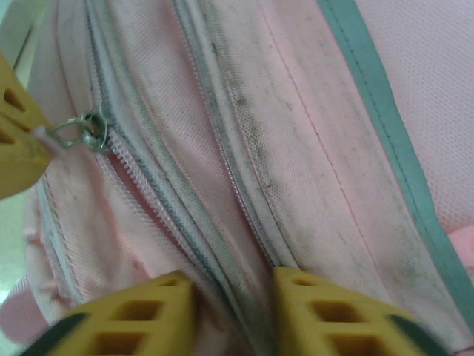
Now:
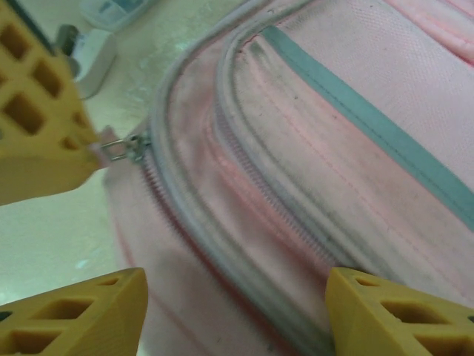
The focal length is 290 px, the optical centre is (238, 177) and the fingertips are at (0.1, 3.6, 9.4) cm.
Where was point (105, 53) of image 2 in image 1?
[12, 26]
